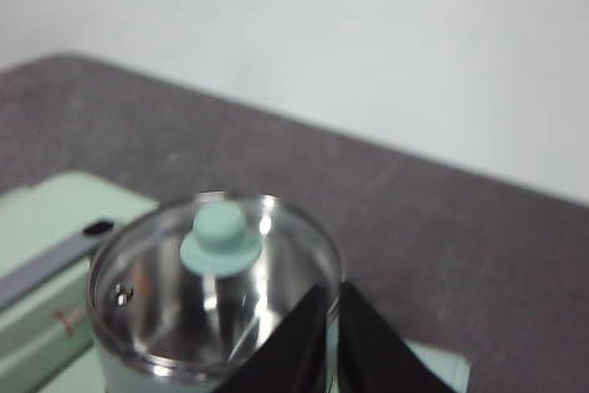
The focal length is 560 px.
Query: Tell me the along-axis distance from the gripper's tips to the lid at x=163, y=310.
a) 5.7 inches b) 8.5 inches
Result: b
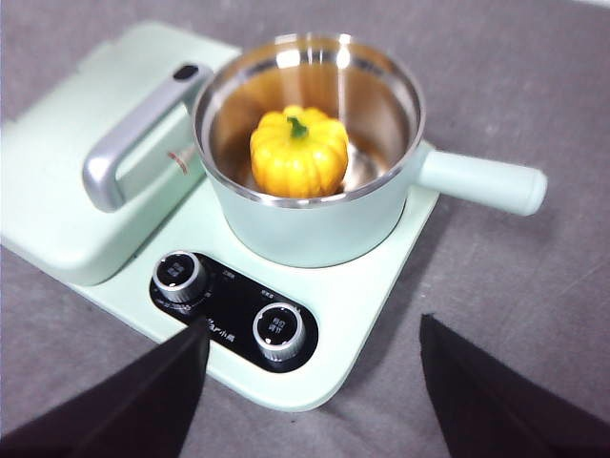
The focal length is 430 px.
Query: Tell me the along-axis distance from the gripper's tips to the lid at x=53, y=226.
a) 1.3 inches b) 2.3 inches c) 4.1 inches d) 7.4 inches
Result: d
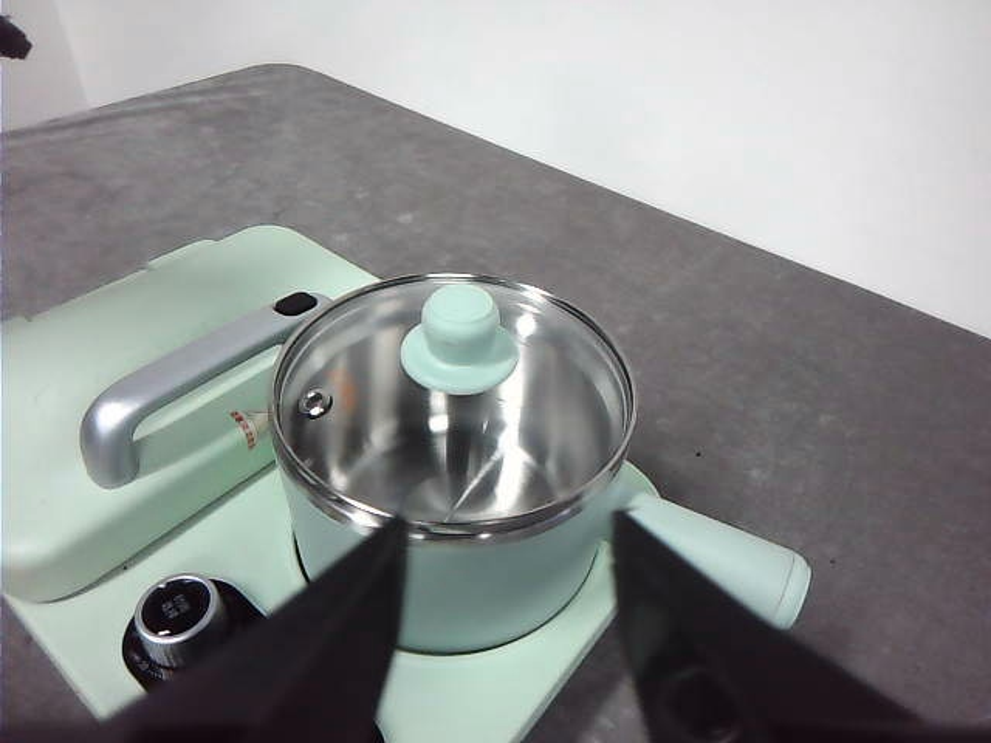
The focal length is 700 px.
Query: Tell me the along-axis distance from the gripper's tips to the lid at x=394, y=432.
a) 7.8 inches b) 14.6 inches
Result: a
